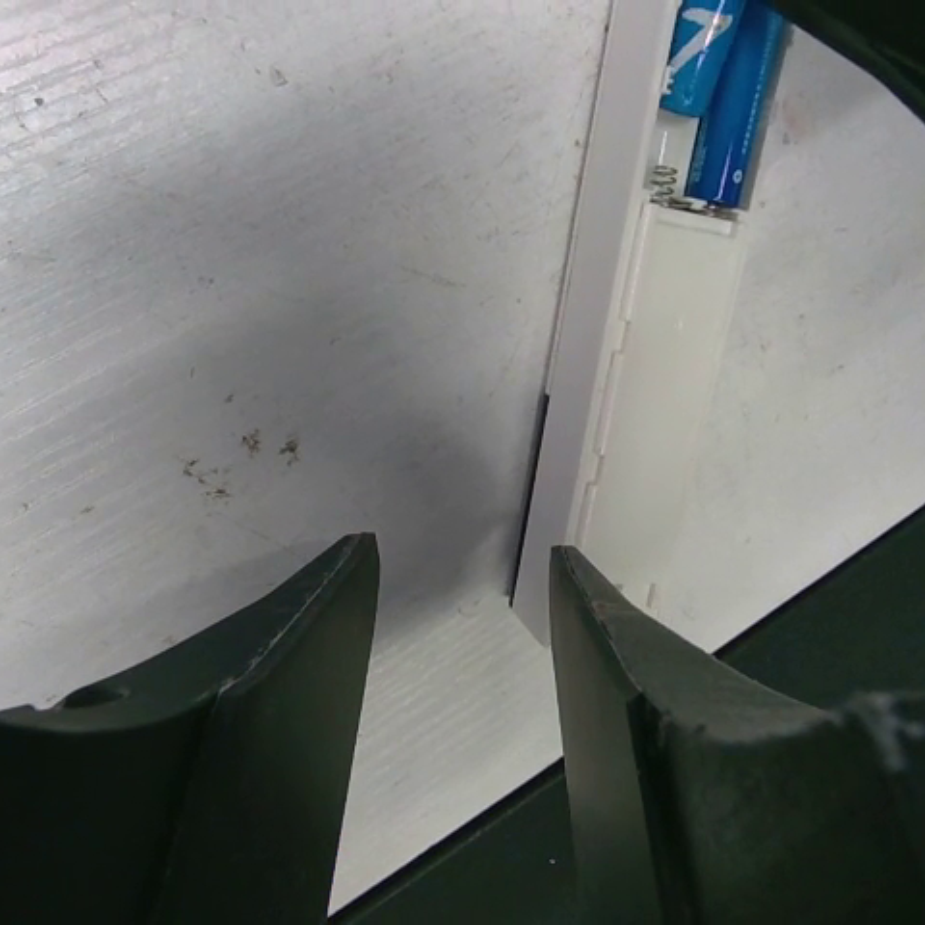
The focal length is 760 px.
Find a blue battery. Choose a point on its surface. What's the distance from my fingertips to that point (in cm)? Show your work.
Where the fingertips would meet: at (459, 558), depth ≈ 14.9 cm
Blue battery: at (731, 126), depth ≈ 13.8 cm
Ahead = object depth − fingertip depth = 13.8 − 14.9 = -1.1 cm
Right of the fingertips ≈ 5.0 cm
Down from the fingertips ≈ -8.1 cm
Distance = √(ahead² + right² + down²) = √((-1.1)² + 5.0² + (-8.1)²) = 9.6 cm
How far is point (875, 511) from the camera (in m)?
0.223
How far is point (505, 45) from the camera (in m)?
0.139
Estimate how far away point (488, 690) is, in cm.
18.7
